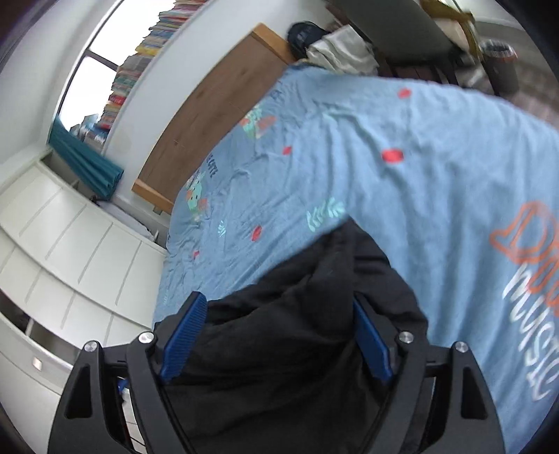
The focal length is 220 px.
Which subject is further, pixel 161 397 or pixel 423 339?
pixel 423 339

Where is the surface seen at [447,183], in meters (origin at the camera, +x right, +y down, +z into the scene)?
(0.229, -0.068, 0.214)

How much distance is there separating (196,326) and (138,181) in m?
1.766

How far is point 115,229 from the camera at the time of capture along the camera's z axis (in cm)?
135.8

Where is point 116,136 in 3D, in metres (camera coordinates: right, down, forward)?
(-1.259, -0.776, 1.197)

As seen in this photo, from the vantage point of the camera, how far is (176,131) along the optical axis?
1.260 metres

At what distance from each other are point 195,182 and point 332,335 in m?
1.340

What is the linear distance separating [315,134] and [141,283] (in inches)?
57.60

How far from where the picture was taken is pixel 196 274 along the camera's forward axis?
0.718 metres

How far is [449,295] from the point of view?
163mm

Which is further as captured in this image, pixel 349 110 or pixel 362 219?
pixel 349 110

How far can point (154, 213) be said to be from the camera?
1.708 metres

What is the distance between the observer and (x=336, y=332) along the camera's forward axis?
102 millimetres

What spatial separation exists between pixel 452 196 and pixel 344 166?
9.39 inches

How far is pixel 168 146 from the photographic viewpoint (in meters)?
1.314

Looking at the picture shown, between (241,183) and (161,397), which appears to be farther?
(241,183)

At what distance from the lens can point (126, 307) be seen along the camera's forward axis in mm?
1098

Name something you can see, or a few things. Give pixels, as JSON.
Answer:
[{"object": "teal curtain", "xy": [84, 157]}]
